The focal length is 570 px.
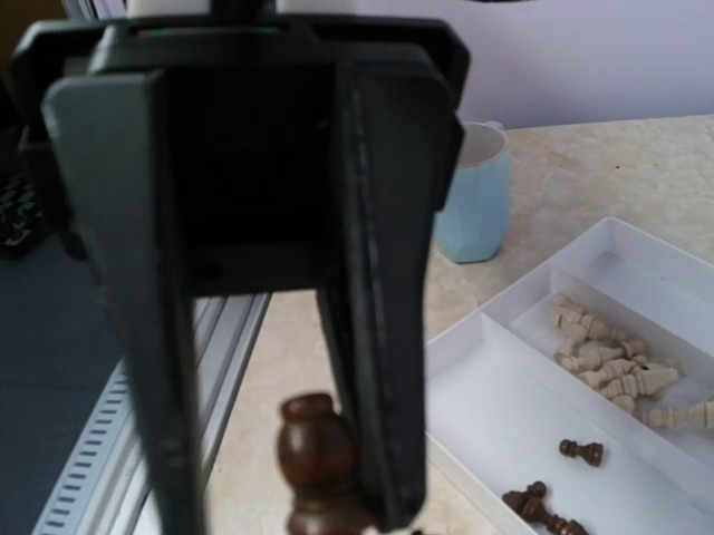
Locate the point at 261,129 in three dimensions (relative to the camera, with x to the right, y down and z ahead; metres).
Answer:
(-0.018, -0.027, 0.109)

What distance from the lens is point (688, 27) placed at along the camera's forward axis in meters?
0.631

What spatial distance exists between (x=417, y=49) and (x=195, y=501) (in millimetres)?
96

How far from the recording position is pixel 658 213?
1.719ft

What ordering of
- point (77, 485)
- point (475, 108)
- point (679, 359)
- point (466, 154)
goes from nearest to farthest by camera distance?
point (679, 359) → point (77, 485) → point (466, 154) → point (475, 108)

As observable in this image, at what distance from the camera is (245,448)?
413 millimetres

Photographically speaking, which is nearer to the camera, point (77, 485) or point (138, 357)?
point (138, 357)

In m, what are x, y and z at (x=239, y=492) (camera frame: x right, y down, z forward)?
(-0.080, 0.159, 0.384)

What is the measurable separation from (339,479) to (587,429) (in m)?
0.335

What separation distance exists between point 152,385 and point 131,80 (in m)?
0.049

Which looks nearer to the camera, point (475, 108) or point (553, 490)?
point (553, 490)

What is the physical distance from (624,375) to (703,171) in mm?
331

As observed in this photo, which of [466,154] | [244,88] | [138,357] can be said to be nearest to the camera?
[138,357]

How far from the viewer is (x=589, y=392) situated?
0.352 m

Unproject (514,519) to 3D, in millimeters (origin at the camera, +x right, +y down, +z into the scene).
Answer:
(91, 140, 295)

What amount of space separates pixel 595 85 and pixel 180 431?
760 mm

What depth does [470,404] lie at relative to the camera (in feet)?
1.315

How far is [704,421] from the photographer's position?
1.070 ft

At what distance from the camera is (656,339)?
1.263 feet

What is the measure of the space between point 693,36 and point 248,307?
0.642m

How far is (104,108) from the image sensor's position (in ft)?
0.281

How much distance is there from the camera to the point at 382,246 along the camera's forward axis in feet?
0.293

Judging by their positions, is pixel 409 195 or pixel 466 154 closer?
pixel 409 195
